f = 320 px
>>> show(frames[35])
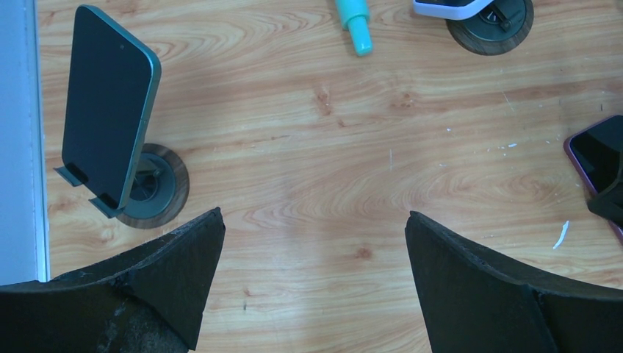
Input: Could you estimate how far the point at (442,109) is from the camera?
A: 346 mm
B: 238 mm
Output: A
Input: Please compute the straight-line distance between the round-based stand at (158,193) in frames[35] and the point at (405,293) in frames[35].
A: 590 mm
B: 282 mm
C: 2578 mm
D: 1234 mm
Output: B
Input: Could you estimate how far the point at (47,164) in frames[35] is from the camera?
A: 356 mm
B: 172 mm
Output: A
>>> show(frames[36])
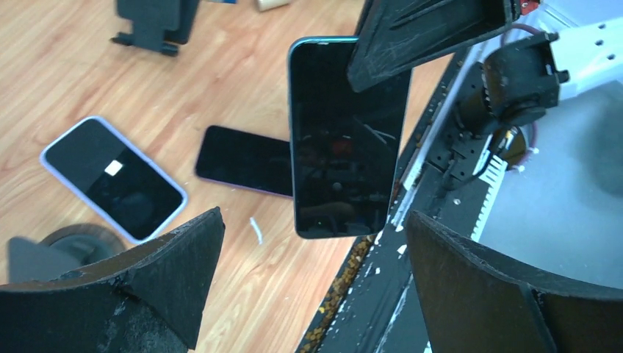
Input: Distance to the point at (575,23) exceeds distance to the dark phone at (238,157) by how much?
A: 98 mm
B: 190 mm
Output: B
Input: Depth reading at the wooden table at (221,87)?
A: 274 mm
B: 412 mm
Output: B
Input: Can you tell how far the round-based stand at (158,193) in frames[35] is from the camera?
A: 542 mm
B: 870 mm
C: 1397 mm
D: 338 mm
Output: D
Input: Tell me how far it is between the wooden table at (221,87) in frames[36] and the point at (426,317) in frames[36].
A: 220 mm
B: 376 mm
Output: B
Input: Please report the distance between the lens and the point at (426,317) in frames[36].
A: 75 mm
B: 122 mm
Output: B
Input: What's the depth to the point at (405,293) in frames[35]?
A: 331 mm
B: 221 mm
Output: A
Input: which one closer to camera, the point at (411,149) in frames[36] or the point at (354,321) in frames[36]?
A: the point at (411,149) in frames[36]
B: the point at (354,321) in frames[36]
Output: B
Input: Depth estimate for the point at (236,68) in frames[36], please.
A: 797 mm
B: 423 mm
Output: B
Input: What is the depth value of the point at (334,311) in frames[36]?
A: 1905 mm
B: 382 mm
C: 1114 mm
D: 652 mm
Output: B
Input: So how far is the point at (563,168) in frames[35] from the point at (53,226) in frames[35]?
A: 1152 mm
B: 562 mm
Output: B
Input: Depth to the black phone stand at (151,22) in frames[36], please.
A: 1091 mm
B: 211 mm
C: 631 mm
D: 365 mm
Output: D
